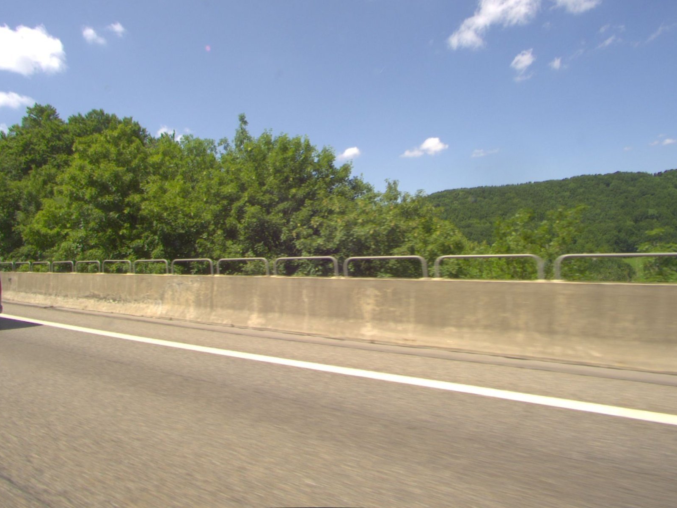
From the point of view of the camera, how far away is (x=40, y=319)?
35.3ft

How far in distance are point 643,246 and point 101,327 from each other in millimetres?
25753

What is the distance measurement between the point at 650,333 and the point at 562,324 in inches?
41.0

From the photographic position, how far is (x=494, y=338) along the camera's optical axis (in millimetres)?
6842

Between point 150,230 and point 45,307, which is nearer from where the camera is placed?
point 45,307

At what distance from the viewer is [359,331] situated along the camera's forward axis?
799 centimetres

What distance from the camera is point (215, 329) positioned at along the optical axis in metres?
9.27

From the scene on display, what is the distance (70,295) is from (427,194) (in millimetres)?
18204

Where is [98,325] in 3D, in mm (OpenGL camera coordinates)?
(-5915, -1682, -9888)

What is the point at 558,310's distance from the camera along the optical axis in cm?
648

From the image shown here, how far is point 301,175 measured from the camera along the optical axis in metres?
19.0

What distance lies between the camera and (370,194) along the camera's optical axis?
23045 mm

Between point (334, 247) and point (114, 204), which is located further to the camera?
point (114, 204)

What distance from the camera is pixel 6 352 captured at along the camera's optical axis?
6.73 m

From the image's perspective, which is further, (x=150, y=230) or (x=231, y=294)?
(x=150, y=230)

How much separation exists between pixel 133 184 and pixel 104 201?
2215 mm

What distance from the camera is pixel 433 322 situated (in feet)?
24.3

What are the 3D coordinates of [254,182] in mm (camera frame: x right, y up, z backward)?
(-3689, 2993, -18058)

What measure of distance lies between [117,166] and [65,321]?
11.9 meters

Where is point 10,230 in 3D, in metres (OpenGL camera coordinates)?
(-27.96, 1.93, -34.00)

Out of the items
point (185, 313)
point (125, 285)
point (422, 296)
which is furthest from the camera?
point (125, 285)

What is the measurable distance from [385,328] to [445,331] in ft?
3.61

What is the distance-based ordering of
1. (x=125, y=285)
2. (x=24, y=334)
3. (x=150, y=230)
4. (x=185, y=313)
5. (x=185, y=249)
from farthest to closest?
(x=150, y=230) → (x=185, y=249) → (x=125, y=285) → (x=185, y=313) → (x=24, y=334)
